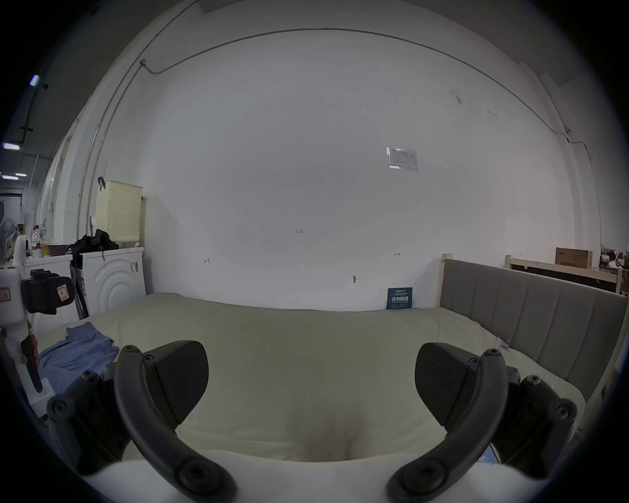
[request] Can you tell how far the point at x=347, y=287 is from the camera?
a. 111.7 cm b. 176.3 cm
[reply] a
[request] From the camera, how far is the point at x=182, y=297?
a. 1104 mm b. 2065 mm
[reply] a
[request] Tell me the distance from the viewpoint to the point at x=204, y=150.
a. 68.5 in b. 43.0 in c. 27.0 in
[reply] b
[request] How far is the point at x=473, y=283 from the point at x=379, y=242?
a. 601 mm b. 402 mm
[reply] a
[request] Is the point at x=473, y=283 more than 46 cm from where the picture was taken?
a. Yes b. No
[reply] a
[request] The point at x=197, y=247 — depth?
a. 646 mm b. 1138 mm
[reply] b
